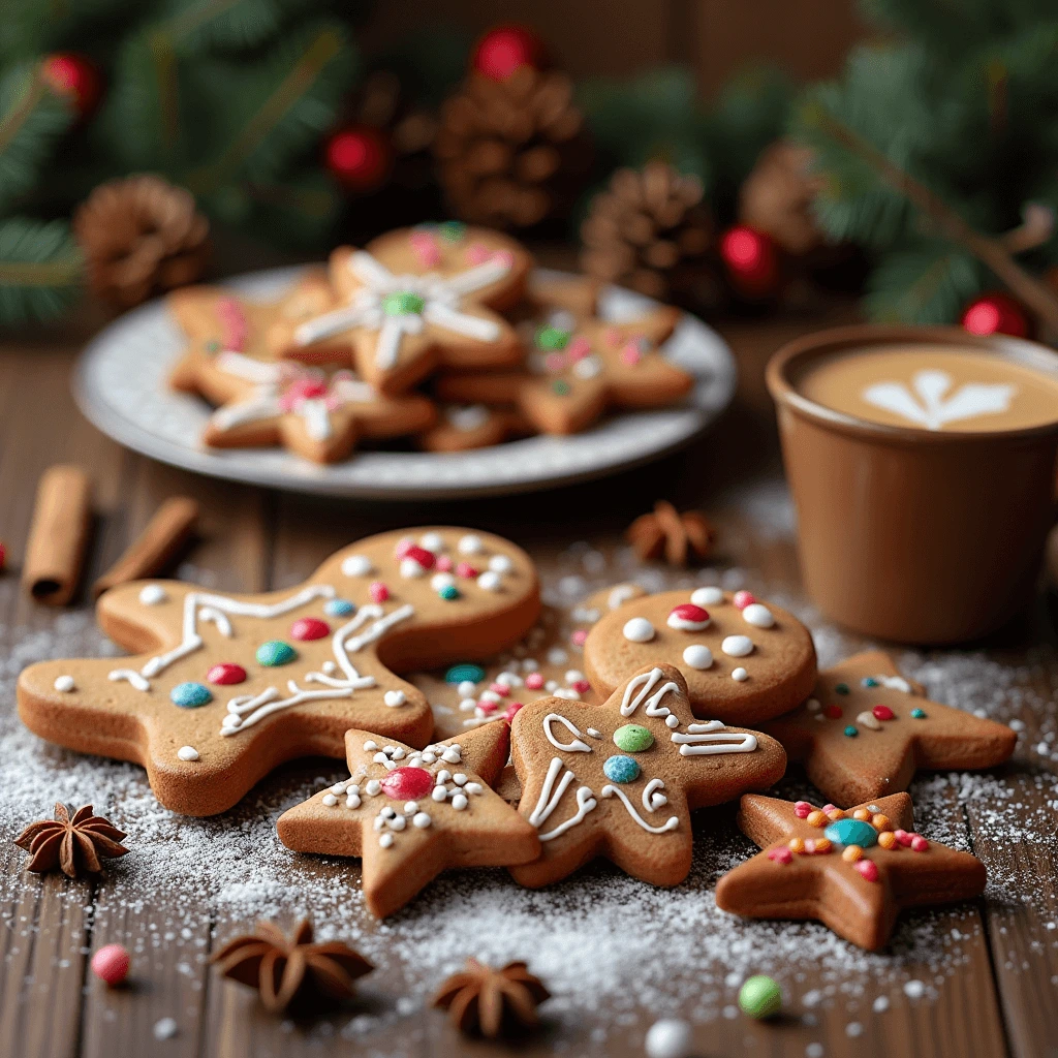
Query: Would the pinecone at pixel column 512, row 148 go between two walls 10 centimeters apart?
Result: yes
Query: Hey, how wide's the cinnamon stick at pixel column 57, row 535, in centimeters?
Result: Best guess: 1.7 centimeters.
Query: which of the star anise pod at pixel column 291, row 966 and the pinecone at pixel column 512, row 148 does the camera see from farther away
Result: The pinecone is further.
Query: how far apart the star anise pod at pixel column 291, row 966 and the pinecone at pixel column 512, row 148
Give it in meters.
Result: ~0.418 meters
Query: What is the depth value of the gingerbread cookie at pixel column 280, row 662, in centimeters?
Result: 50.7 centimeters or so.
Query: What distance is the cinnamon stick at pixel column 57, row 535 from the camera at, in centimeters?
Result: About 58.7 centimeters from the camera.
